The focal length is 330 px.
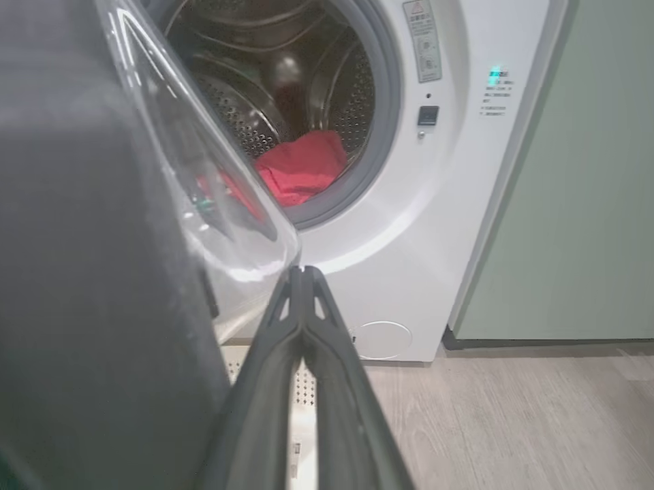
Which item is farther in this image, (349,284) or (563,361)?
(563,361)

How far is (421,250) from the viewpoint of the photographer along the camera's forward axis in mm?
509

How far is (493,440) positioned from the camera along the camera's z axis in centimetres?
57.8

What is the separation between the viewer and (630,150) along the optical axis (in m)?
0.441

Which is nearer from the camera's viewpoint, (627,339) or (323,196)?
(323,196)

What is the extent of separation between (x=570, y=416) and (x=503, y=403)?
12.2 centimetres

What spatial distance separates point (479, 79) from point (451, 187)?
0.129 metres

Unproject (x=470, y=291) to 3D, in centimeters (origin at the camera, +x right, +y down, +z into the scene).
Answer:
(24.8, 8.1, 58.4)

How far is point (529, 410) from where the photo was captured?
2.063ft

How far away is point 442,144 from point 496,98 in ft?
0.248

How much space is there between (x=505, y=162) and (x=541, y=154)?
0.045 m

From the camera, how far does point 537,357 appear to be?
2.404 feet

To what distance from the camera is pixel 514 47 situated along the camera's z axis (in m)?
0.359

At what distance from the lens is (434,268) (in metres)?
0.530

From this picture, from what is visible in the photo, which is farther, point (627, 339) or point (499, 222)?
point (627, 339)

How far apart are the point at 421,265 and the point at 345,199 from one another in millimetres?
160

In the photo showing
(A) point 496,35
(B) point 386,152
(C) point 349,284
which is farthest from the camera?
(C) point 349,284

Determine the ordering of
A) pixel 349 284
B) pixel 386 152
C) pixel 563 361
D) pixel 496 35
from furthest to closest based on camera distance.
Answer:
1. pixel 563 361
2. pixel 349 284
3. pixel 386 152
4. pixel 496 35

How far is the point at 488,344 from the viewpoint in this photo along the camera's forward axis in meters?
0.688

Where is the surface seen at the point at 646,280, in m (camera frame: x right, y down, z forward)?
(0.551, 0.062, 0.573)

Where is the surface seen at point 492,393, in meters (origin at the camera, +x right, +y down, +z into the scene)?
(0.330, 0.294, 0.658)

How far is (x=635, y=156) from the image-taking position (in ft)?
1.457

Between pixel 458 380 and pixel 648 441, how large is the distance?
339mm
